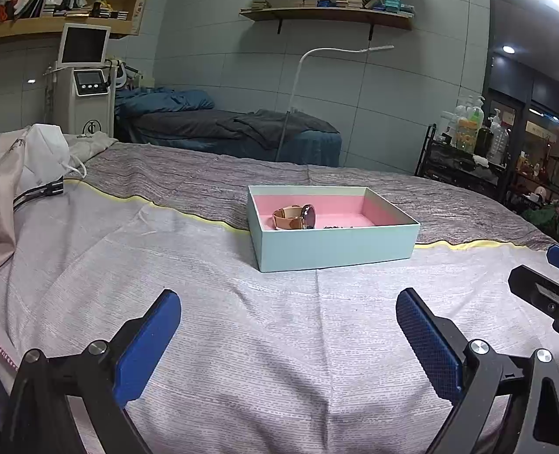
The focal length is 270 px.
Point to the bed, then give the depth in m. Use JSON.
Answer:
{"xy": [243, 324], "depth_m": 0.197}

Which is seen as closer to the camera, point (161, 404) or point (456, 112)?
point (161, 404)

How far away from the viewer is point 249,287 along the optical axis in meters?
0.250

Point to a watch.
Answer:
[296, 217]

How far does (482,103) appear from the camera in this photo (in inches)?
33.48

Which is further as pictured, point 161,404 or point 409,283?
point 409,283

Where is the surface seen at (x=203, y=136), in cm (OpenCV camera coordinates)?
(-38.3, -44.6, 124.7)

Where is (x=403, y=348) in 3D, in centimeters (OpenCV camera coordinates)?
(10.3, 10.3, 19.2)

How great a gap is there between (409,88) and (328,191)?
132.3 centimetres

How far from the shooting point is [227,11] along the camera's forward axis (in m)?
1.715

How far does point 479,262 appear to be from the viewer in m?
0.302

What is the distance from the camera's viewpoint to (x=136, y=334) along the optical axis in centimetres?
7.4

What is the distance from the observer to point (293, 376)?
162mm

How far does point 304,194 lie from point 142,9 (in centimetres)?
307.5

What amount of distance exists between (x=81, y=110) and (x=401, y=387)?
1.673 m

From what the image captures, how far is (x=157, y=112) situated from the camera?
150.2cm

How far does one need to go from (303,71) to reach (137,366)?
187.9 cm

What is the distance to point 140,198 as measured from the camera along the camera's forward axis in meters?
0.368

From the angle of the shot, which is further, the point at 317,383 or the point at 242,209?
the point at 242,209

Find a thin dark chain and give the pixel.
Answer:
(338, 227)
